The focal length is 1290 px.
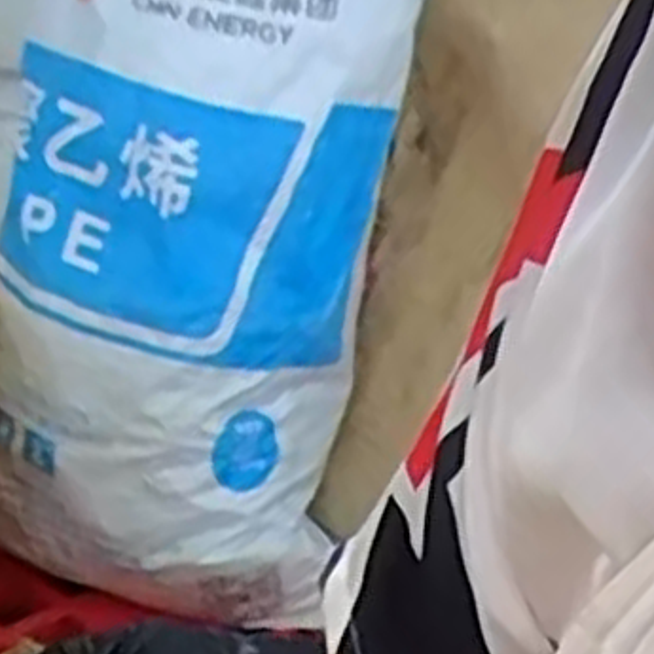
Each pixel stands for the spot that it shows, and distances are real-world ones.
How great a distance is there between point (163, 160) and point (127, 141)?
0.037m

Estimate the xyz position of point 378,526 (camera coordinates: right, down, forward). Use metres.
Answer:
(0.016, 0.061, 0.394)

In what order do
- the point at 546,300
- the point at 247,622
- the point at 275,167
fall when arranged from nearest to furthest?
the point at 546,300 < the point at 275,167 < the point at 247,622

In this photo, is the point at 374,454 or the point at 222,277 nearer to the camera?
the point at 222,277

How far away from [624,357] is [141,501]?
97.5 cm

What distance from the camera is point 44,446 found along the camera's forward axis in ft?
3.935

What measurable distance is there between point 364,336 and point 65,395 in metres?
0.317

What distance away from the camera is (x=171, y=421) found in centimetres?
117.2

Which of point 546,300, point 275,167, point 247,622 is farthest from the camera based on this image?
point 247,622

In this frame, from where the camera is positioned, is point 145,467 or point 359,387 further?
point 359,387

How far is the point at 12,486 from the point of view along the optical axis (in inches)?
48.51

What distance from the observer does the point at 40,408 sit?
3.878ft

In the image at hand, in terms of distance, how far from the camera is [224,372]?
3.820 ft

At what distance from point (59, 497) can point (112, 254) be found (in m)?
0.237

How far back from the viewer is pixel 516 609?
319 millimetres

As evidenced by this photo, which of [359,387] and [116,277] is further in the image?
[359,387]

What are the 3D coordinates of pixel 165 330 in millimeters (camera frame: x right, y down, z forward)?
(-144, 3, 1150)

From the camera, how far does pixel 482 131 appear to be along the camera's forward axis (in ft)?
4.171

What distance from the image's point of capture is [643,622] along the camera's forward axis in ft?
0.798

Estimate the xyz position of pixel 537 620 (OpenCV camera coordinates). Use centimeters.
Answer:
(5.2, 7.2, 31.7)

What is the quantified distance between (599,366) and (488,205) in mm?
1041

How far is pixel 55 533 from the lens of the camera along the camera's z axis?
4.042ft

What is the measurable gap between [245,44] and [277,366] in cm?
29.8
